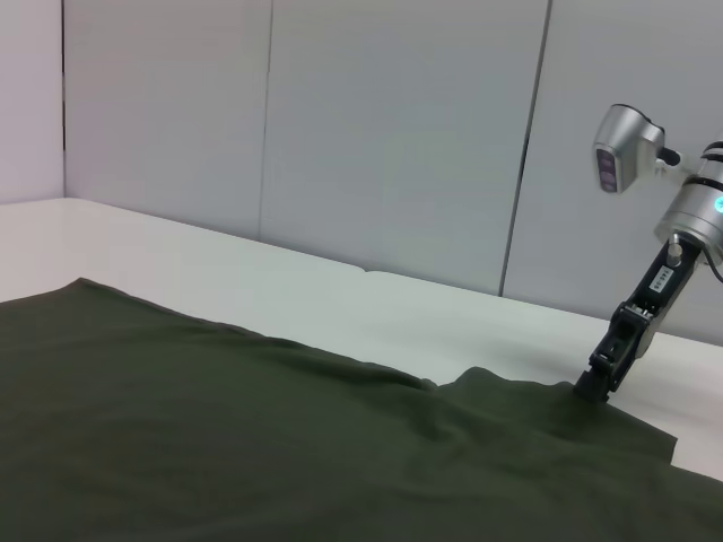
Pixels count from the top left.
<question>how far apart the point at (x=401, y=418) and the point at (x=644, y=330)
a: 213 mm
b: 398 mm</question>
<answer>a</answer>
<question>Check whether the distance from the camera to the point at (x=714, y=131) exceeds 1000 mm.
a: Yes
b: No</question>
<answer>b</answer>
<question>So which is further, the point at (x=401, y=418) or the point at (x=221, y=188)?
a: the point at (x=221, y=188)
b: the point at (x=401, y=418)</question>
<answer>a</answer>
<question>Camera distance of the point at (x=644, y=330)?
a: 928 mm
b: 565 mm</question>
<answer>b</answer>
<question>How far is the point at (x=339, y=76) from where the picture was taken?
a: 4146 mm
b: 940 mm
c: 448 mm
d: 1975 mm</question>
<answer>b</answer>
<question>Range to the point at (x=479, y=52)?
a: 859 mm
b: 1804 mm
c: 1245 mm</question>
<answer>a</answer>
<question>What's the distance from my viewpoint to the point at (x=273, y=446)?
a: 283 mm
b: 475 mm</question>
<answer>b</answer>
